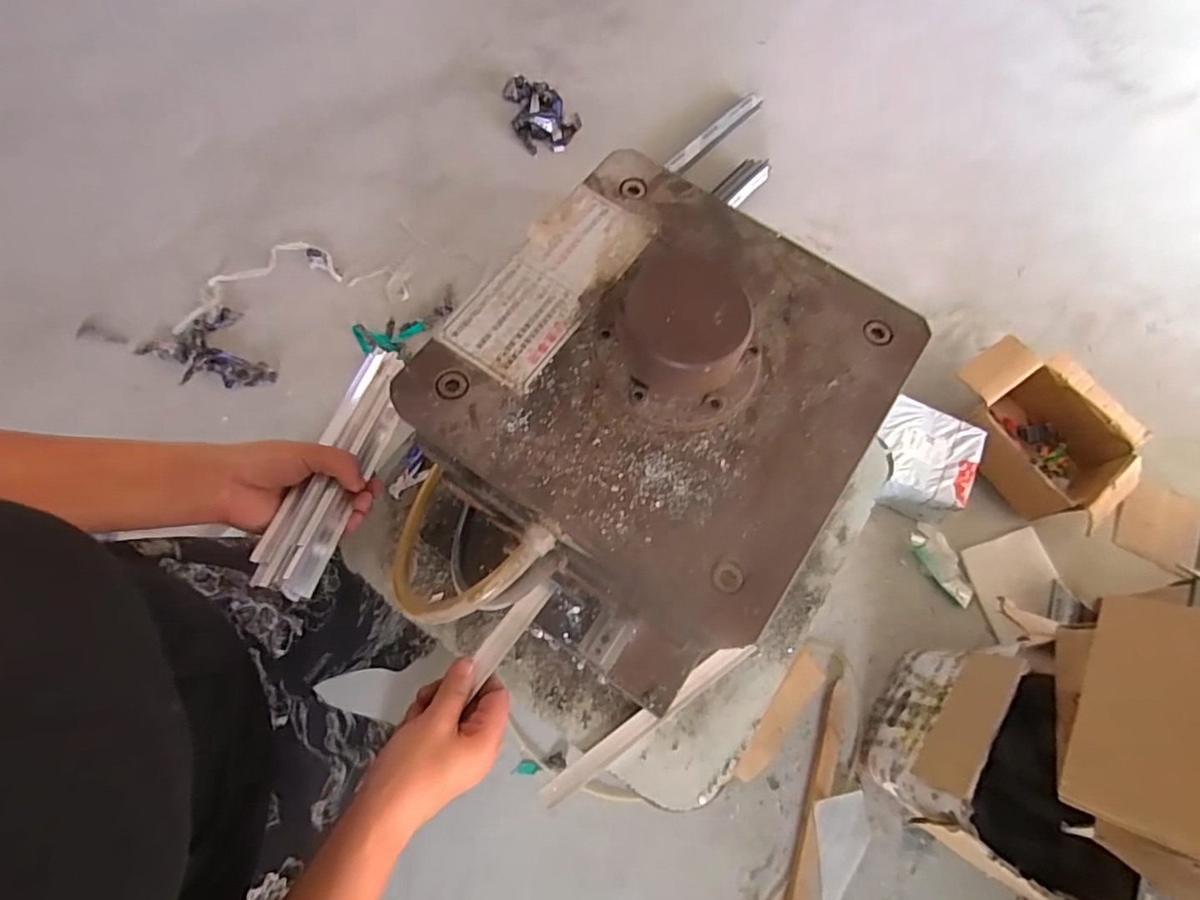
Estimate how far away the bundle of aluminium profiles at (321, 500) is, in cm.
49.3
